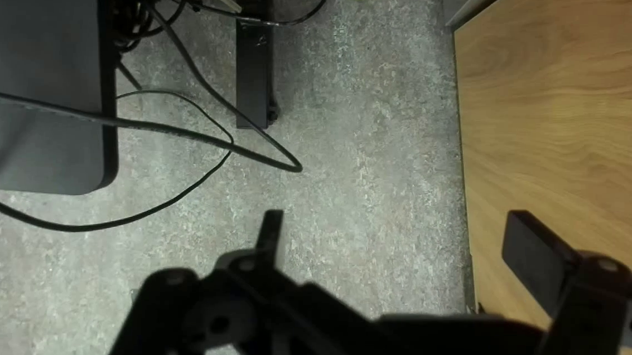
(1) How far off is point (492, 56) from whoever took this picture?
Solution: Maybe 0.542 m.
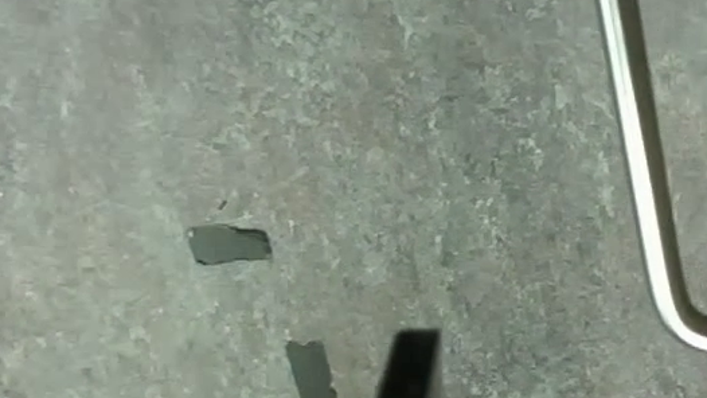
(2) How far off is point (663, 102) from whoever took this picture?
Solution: Maybe 0.867 m.
